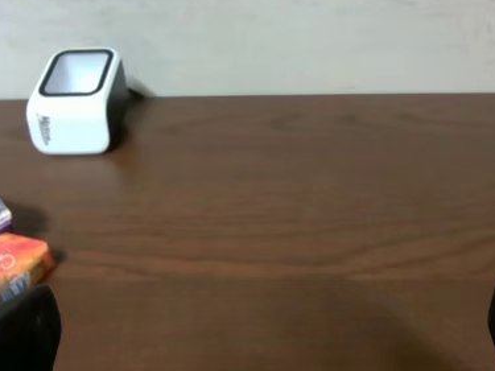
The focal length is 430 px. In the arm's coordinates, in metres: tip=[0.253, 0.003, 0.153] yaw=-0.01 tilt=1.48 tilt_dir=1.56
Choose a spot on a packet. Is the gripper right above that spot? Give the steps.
Packet: pixel (8, 264)
Spot straight below the gripper: below the image
Error right in the image ≈ -0.185 m
Error up in the image ≈ 0.156 m
Image right, in the arm's axes = (cos(yaw), sin(yaw)) = (cos(-0.01), sin(-0.01)) = (1.000, -0.010)
Image up, in the arm's axes = (-sin(yaw), cos(yaw)) = (0.010, 1.000)
Move = error right × image right + error up × image up = -0.185 × (1.000, -0.010) + 0.156 × (0.010, 1.000) = (-0.183, 0.158) m
New position = tip + move = (0.253, 0.003) + (-0.183, 0.158) = (0.070, 0.161) m
Length of the move = √((-0.183)² + 0.158²) = 0.242 m
Lined up (within 0.02 m)? 0.242 ≥ 0.02, so no
